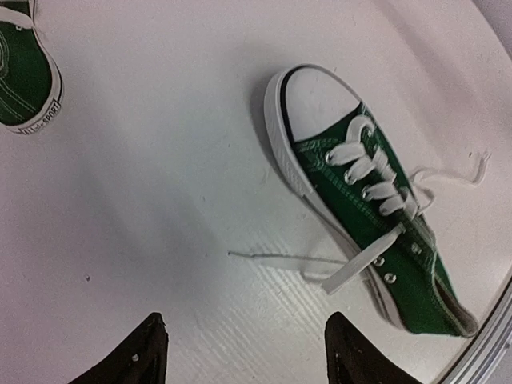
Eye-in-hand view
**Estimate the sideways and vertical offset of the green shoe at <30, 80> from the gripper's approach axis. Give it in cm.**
left by 15.8 centimeters and up by 9.5 centimeters

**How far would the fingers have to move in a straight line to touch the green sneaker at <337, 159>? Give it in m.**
0.118 meters

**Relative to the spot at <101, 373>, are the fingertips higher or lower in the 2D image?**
higher

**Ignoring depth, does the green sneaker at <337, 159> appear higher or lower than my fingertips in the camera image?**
higher

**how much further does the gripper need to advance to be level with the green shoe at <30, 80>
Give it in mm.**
98 millimeters

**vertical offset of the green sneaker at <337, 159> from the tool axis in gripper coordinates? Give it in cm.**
up by 3.0 centimeters

